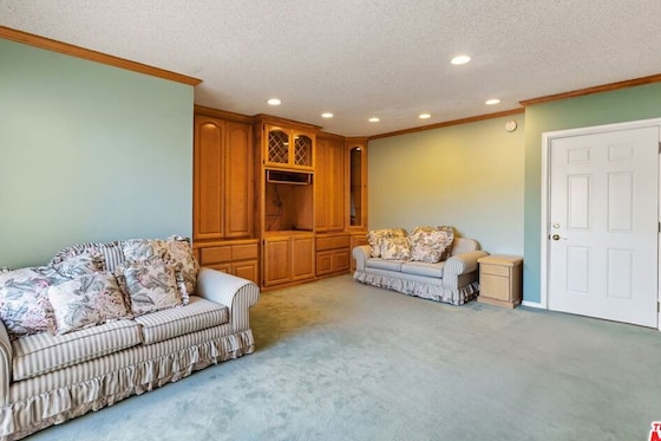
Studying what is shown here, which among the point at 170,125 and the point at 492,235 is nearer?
the point at 170,125

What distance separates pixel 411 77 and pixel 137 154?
2.65m

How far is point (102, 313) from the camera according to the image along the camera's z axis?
226cm

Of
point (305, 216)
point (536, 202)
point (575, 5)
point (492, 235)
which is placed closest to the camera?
point (575, 5)

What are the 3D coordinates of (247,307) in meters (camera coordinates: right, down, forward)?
(-0.67, 0.70, 2.88)

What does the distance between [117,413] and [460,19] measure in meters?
3.26

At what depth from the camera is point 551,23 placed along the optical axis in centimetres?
238

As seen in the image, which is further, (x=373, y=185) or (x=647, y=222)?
(x=373, y=185)

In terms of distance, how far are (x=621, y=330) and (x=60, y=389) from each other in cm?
451

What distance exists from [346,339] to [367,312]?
0.85 metres

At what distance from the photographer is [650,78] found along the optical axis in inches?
131

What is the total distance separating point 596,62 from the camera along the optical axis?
301 centimetres

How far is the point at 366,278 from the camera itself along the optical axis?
17.6ft

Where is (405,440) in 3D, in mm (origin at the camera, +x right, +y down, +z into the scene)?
(386, 1133, 1875)

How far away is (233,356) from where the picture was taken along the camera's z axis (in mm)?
2789

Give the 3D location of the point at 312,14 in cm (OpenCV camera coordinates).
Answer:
(-12, -134, 227)

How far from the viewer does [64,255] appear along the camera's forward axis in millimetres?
2666

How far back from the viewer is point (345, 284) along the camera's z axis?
5390 millimetres

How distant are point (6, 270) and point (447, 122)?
520cm

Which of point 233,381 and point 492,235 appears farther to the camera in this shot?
point 492,235

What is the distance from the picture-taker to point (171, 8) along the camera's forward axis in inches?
86.9

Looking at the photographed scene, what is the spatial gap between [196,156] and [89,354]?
2.86 metres

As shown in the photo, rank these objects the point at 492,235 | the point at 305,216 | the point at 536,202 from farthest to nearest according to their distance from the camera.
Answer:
the point at 305,216 → the point at 492,235 → the point at 536,202
